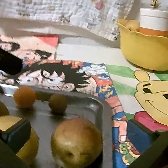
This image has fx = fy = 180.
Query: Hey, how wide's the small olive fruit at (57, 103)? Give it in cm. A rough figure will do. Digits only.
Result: 3
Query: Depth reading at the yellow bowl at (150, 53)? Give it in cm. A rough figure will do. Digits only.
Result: 40
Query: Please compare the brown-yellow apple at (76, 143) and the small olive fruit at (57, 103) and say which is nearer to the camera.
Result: brown-yellow apple
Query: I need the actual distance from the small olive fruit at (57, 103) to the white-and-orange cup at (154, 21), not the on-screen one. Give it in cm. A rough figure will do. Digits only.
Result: 31
